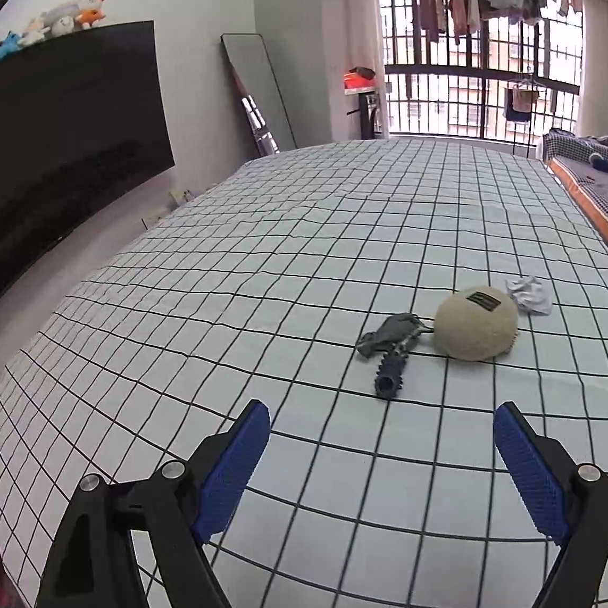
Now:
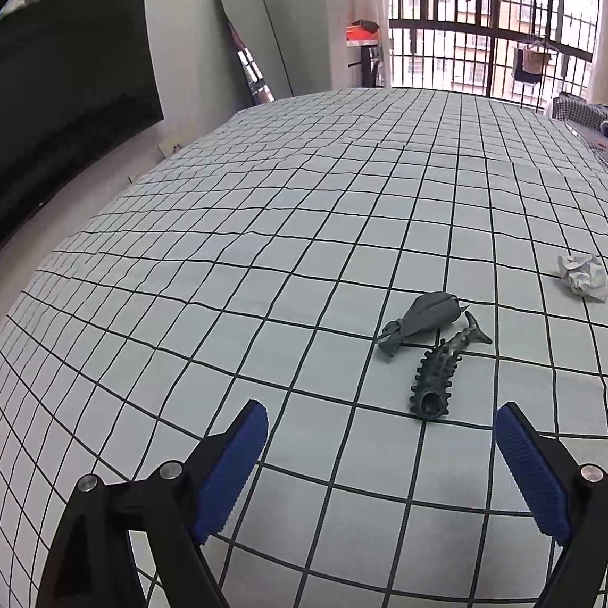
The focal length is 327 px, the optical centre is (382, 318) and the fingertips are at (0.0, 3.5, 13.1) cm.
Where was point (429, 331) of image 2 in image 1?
[395, 341]
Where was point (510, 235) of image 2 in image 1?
[470, 268]
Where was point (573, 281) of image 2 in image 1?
[516, 299]
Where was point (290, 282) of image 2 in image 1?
[294, 308]
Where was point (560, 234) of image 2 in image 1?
[515, 264]
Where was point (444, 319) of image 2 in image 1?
[405, 330]
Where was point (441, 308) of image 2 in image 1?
[405, 323]
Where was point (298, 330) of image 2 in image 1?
[299, 342]
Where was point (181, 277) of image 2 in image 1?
[207, 305]
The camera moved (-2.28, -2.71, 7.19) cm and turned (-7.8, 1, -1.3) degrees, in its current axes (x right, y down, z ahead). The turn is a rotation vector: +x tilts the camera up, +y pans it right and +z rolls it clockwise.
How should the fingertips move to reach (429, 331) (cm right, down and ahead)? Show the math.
Match in image 1: (395, 341)
Lens distortion: small
Corrected for the turn = (395, 341) rotated by (7.8, -1, 1.3) degrees = (389, 297)
Shift in x = 389 − 429 = -40 px
Pixels from centre = 389 − 382 = 7 px
Depth = (focal length × move right − pixels from centre × move ahead) / shift = (327 × (-2.28) − 7 × 7.19) / (-40) = (-745.56 − 50.33) / (-40) = -795.89 / (-40) = 19.9 cm
Right of the camera = (x − centre x) × depth / focal length = (429 − 382) × 19.9 / 327 = 2.9 cm
Down from the camera = (y − centre y) × depth / focal length = (331 − 318) × 19.9 / 327 = 0.8 cm
From the fingertips = (right, down, depth) − fingertips = (2.9, 0.8, 19.9) − (0.0, 3.5, 13.1) = (2.9, -2.7, 6.8) cm
Between the fingers? no
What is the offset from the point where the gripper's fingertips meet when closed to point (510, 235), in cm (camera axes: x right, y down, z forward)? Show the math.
Match in image 1: (470, 268)
Lens distortion: too large to triangulate
Depth ≈ 28.3 cm
Right of the camera ≈ 11.9 cm
Down from the camera ≈ -7.7 cm
From the fingertips = (right, down, depth) − fingertips = (11.9, -7.7, 28.3) − (0.0, 3.5, 13.1) = (11.9, -11.2, 15.2) cm
Between the fingers? no
